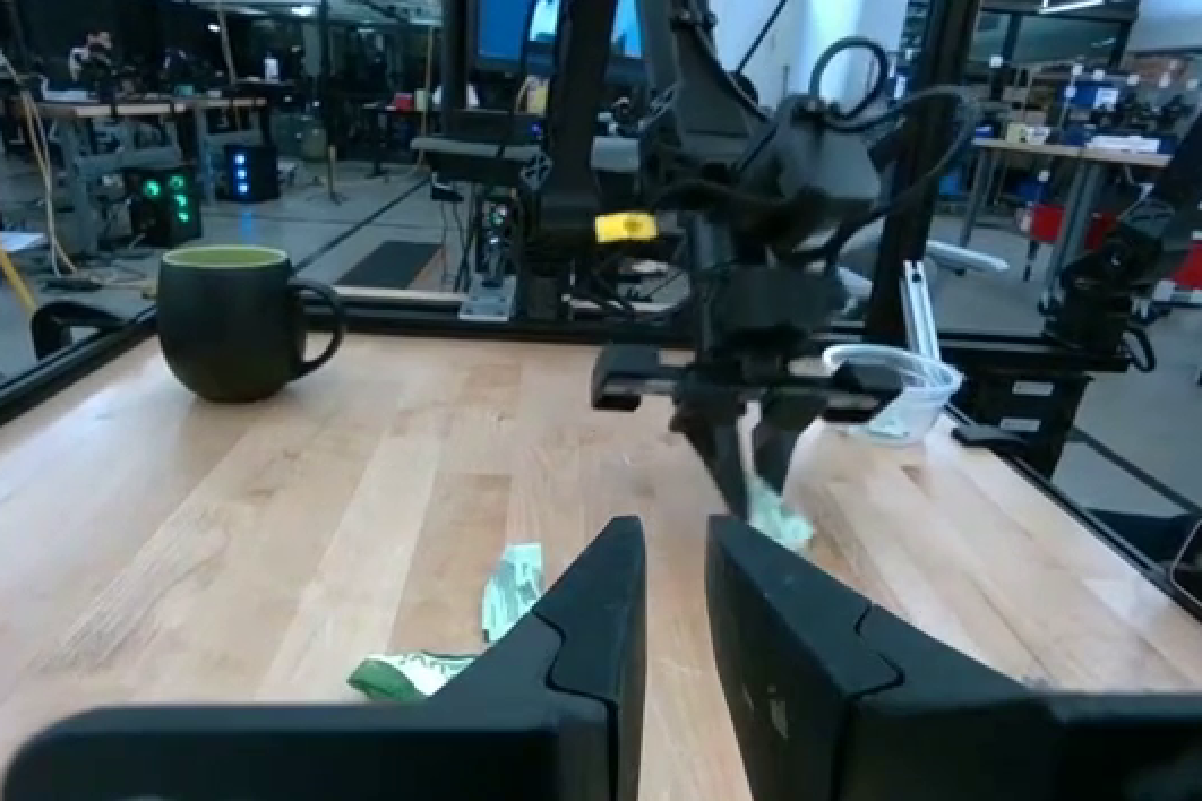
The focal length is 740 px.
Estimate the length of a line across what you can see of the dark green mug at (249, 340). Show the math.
Physical span: about 12.0 cm
Opposite edges: (249, 247), (249, 401)
Span in the image = 401 - 247 = 154 px
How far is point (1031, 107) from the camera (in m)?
4.075
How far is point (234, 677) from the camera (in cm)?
30.7
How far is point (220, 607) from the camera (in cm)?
34.6
